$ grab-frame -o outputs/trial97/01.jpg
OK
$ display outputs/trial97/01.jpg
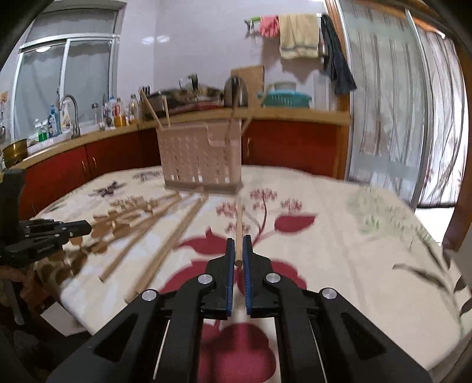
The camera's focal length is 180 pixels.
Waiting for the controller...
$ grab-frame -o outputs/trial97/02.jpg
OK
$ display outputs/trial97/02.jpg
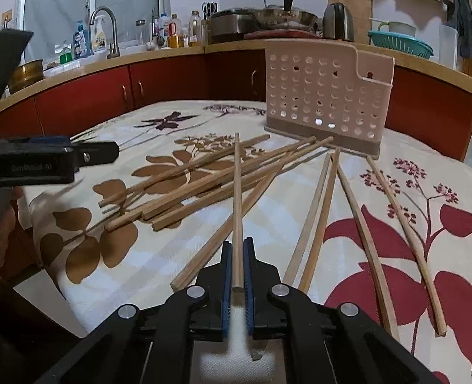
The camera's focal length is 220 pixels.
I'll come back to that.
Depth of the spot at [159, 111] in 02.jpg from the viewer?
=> 505mm.
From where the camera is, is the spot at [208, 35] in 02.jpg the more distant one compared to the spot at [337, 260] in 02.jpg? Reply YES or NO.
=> YES
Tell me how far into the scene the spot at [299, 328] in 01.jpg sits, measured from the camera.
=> It's 44mm away.
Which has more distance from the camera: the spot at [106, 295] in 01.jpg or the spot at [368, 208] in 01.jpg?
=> The spot at [368, 208] in 01.jpg is the farther one.
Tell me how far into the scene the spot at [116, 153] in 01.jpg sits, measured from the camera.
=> Looks like 871mm.
